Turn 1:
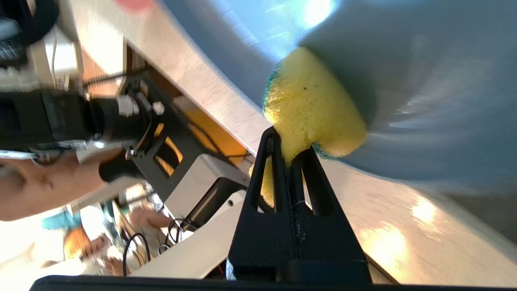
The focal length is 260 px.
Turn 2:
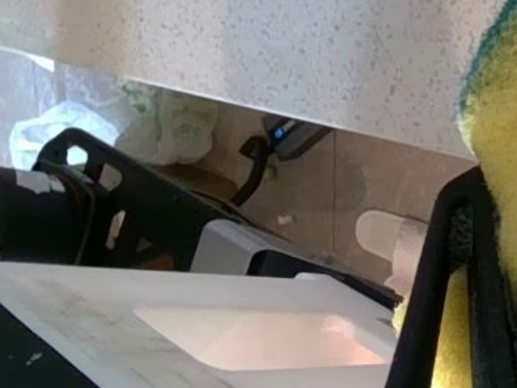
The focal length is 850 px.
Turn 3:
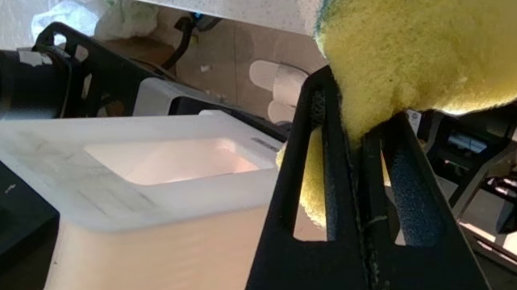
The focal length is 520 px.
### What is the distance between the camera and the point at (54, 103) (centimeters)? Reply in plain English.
The camera's distance to the point at (54, 103) comes out to 63.2 centimetres.

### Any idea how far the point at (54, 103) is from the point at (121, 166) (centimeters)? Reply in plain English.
Measured in 3D, the distance from the point at (54, 103) to the point at (121, 166) is 31.1 centimetres.

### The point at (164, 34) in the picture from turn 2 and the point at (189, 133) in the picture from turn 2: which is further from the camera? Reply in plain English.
Comparing the point at (189, 133) in the picture from turn 2 and the point at (164, 34) in the picture from turn 2, the more distant object is the point at (189, 133) in the picture from turn 2.

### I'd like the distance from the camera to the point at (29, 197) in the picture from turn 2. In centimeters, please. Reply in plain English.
The camera is separated from the point at (29, 197) in the picture from turn 2 by 66.2 centimetres.

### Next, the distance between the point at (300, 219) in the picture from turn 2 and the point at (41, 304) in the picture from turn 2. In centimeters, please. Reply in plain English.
The segment joining the point at (300, 219) in the picture from turn 2 and the point at (41, 304) in the picture from turn 2 has a length of 161.4 centimetres.

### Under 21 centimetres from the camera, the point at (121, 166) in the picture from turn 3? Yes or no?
no

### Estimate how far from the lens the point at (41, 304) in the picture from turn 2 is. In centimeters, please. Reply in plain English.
From the lens, the point at (41, 304) in the picture from turn 2 is about 34.2 centimetres away.

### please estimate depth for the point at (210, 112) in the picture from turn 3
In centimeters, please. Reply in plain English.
The distance between the lens and the point at (210, 112) in the picture from turn 3 is 51.8 centimetres.

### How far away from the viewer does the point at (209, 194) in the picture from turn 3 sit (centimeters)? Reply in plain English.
Along the camera's viewing axis, the point at (209, 194) in the picture from turn 3 is 33.0 centimetres out.

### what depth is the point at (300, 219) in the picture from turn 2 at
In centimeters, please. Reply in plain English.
The image puts the point at (300, 219) in the picture from turn 2 at a depth of 194.6 centimetres.

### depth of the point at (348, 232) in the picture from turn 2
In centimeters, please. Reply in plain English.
The depth of the point at (348, 232) in the picture from turn 2 is 184.0 centimetres.

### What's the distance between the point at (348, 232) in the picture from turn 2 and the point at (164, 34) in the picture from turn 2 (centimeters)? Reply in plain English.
The real-world distance between the point at (348, 232) in the picture from turn 2 and the point at (164, 34) in the picture from turn 2 is approximately 129.1 centimetres.

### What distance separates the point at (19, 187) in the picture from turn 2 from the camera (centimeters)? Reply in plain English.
In camera coordinates, the point at (19, 187) in the picture from turn 2 has a depth of 66.6 centimetres.

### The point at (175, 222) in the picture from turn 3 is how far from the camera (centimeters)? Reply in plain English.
Seen from the camera, the point at (175, 222) in the picture from turn 3 lies at a depth of 28.8 centimetres.

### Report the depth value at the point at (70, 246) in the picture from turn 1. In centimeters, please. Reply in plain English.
The point at (70, 246) in the picture from turn 1 has a depth from the camera of 245.3 centimetres.

